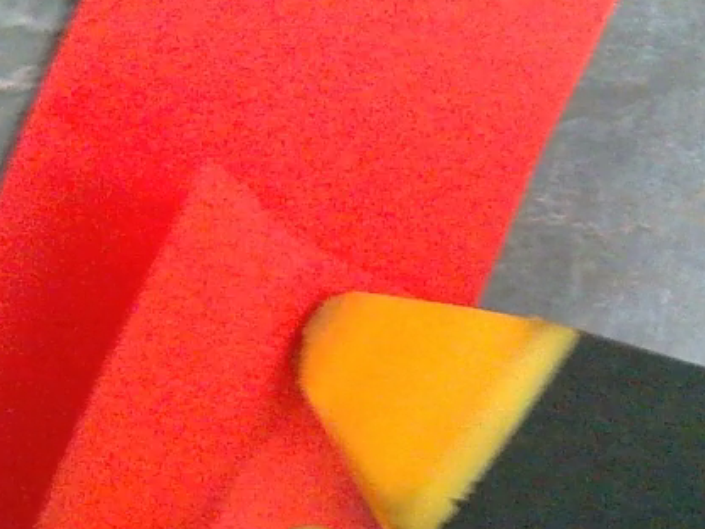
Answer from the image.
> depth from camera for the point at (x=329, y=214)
Depth: 107 mm.
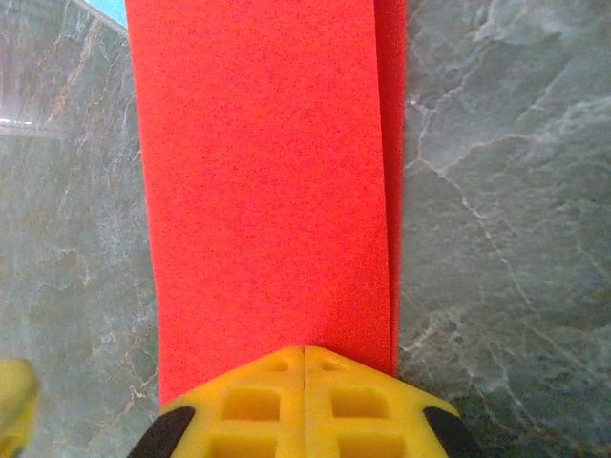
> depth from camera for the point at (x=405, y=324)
Depth: 73 mm.
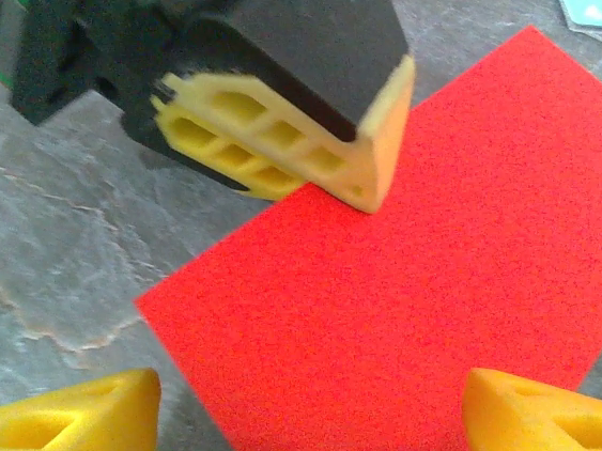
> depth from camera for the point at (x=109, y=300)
Depth: 130 mm.
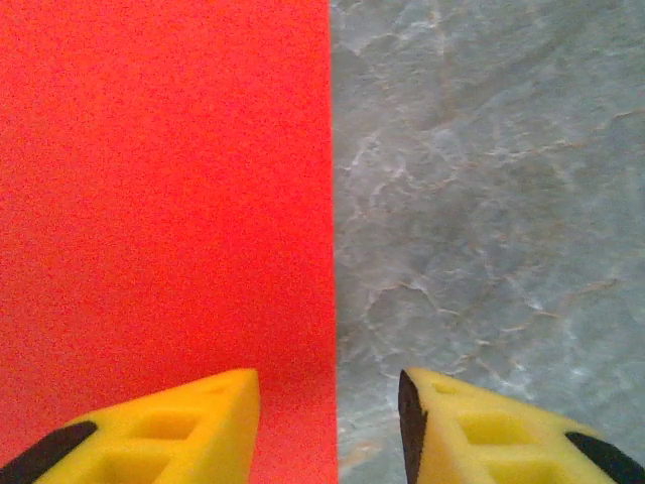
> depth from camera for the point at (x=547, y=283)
Depth: 143 mm.
